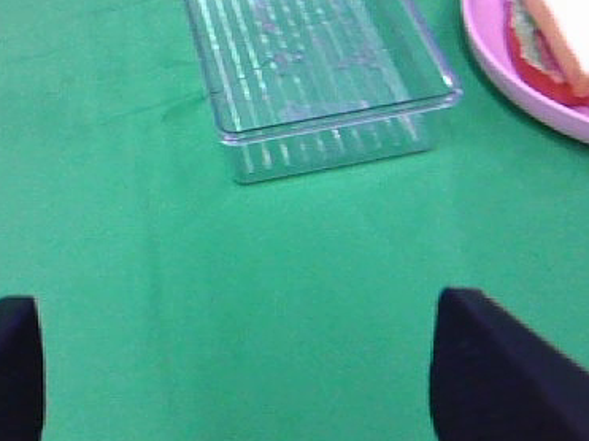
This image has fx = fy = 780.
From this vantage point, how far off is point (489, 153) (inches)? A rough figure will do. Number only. 18
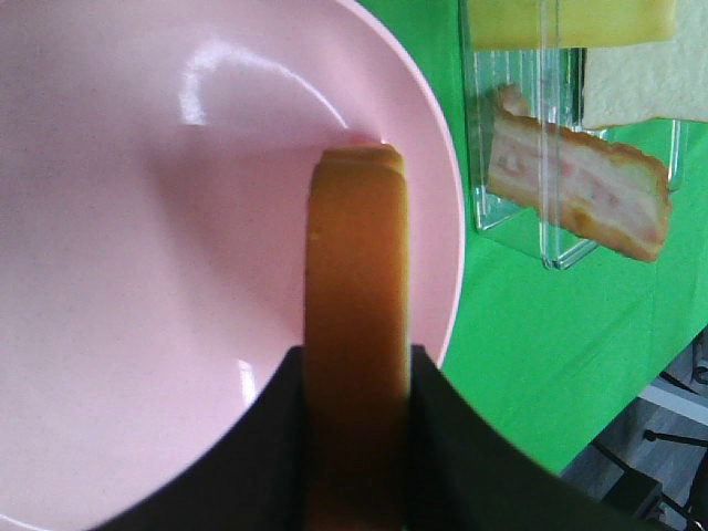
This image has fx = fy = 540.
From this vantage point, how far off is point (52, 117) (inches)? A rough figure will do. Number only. 6
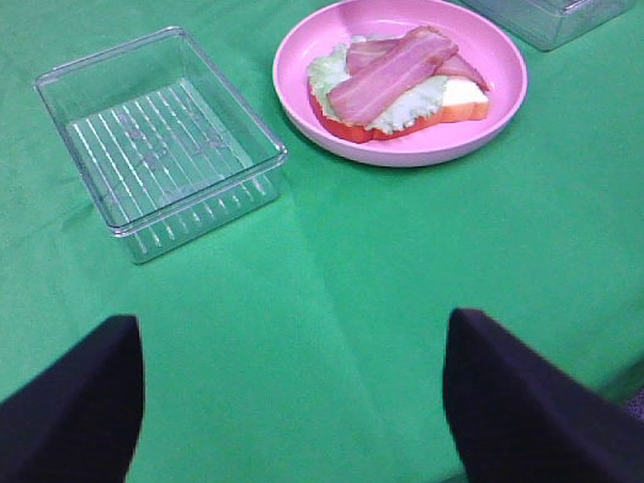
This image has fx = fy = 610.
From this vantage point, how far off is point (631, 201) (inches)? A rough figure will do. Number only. 18
